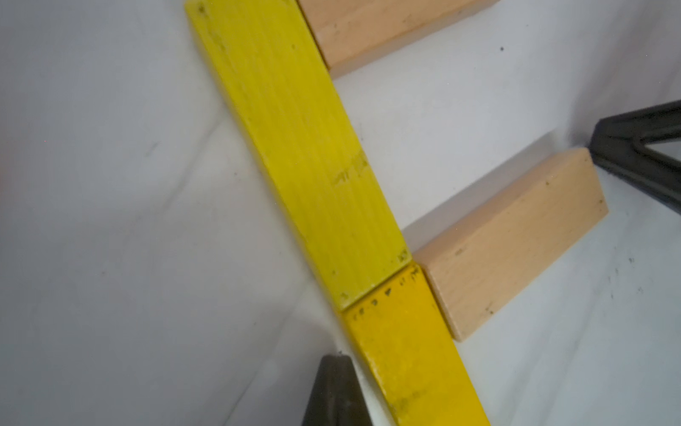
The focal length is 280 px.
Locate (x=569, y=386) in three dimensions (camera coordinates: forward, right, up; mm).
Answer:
(131, 104, -73)

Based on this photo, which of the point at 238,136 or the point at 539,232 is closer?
the point at 238,136

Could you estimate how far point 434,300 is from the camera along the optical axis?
9.6 cm

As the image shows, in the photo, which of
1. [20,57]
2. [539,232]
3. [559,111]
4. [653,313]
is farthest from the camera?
[653,313]

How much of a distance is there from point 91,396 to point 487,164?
0.478 feet

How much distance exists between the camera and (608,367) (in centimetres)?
14.0

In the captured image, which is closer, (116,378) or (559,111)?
(116,378)

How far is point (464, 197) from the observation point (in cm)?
11.2

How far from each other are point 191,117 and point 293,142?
31 mm

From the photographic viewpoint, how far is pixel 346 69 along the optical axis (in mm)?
92

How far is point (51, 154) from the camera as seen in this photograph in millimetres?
72

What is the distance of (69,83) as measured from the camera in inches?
2.86

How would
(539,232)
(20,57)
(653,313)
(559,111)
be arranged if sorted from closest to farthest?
1. (20,57)
2. (539,232)
3. (559,111)
4. (653,313)

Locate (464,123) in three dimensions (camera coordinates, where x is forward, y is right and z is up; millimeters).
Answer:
(111, 48, 32)

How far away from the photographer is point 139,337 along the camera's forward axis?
0.08 meters

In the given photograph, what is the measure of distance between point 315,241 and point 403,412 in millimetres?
58

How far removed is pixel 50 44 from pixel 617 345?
24.3 cm

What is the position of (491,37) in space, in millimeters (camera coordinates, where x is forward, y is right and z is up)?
(115, 60, 66)

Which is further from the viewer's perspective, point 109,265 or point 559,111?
point 559,111

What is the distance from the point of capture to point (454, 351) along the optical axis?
95 mm

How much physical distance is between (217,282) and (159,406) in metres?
0.04

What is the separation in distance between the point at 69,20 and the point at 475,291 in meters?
0.14

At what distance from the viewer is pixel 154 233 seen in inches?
3.11
